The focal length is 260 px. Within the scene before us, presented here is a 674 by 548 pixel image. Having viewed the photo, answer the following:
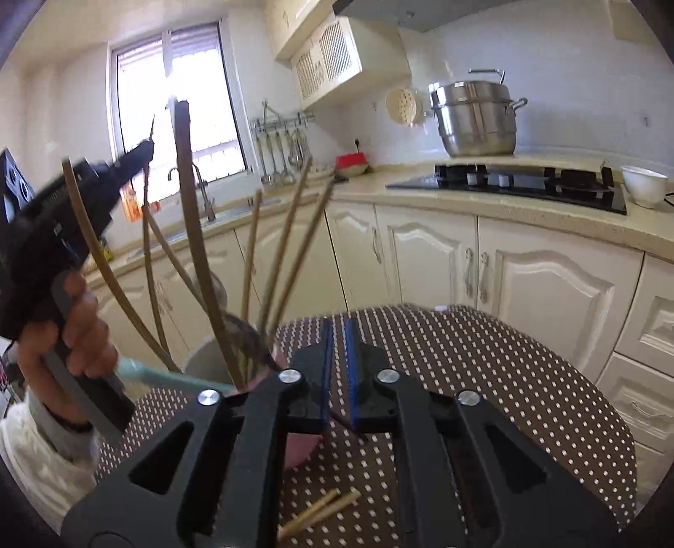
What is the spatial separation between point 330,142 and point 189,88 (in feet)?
3.569

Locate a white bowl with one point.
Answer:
(642,185)

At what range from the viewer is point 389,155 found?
4.821ft

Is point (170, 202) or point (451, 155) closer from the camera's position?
point (451, 155)

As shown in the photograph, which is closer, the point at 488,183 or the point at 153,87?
the point at 488,183

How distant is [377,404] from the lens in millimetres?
72

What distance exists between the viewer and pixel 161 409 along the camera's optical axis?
0.790ft

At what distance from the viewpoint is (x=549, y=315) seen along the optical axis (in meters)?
0.418

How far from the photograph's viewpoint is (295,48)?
122.1cm

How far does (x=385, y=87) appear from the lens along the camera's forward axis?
1.230 metres

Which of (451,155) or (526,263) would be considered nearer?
(526,263)

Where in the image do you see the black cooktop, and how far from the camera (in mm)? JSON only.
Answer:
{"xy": [513, 185], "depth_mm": 520}

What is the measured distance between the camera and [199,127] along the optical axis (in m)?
1.346

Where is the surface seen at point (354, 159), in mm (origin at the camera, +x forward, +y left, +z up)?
(1557, -107, 645)

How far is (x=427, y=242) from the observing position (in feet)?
2.320

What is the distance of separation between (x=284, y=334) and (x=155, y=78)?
6.209ft

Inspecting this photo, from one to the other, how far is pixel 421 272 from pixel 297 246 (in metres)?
0.611

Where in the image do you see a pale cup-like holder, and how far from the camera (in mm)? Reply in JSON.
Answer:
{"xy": [207, 358], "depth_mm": 181}

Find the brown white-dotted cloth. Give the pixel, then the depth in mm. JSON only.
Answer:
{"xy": [484, 371], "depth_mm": 217}

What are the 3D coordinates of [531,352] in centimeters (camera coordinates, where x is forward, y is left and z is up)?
(21.4, -21.3, -10.0)

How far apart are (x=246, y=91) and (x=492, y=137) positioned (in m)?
1.472
